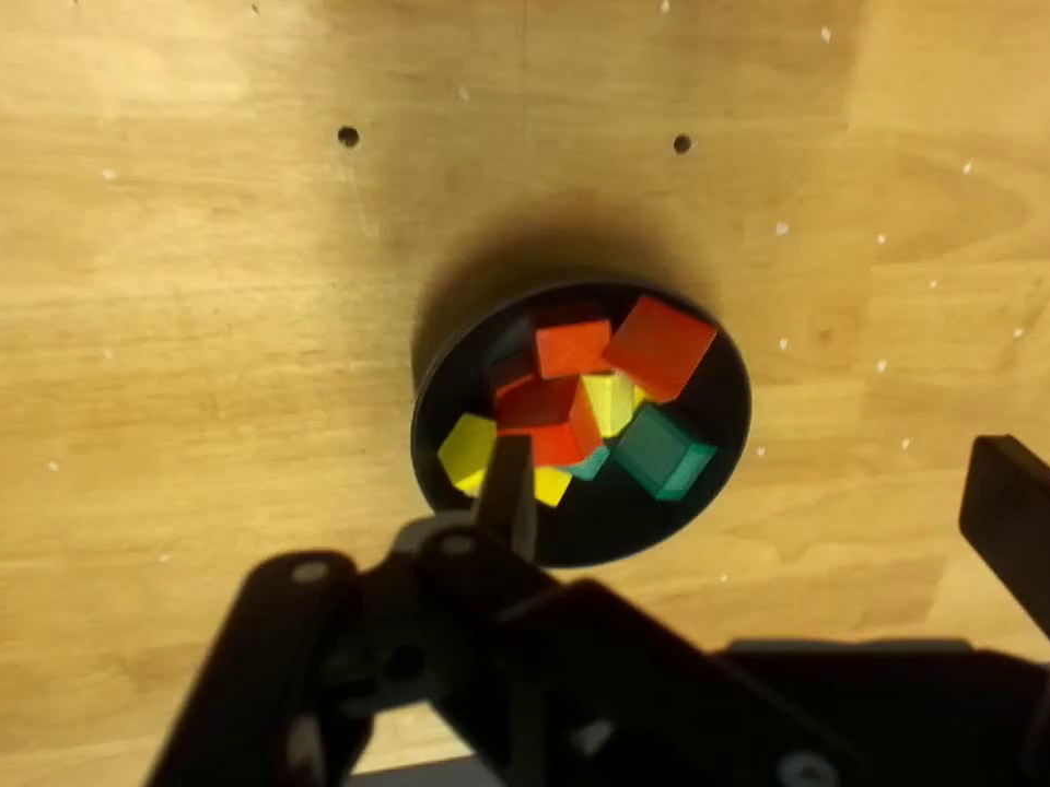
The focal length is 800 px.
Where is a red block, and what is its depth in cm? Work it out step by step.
Pixel: (661, 340)
Edges: (635, 383), (679, 312)
Apparent size = sqrt((679 - 635)**2 + (383 - 312)**2) = 84 px
Physical size ~ 4.1 cm
Depth = focal length * physical size / apparent size = 800 * 4.1 / 84 = 39.0 cm
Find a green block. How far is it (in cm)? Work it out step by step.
Pixel: (661, 455)
Edges: (624, 429), (695, 479)
Apparent size = sqrt((695 - 624)**2 + (479 - 429)**2) = 87 px
Physical size ~ 4.7 cm
Depth = focal length * physical size / apparent size = 800 * 4.7 / 87 = 43.2 cm
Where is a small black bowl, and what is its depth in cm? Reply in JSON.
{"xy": [607, 523], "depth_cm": 45.6}
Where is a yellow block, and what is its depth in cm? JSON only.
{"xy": [607, 386], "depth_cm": 40.5}
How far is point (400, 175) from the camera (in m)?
0.38
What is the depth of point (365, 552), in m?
0.48
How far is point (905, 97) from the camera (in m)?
0.42
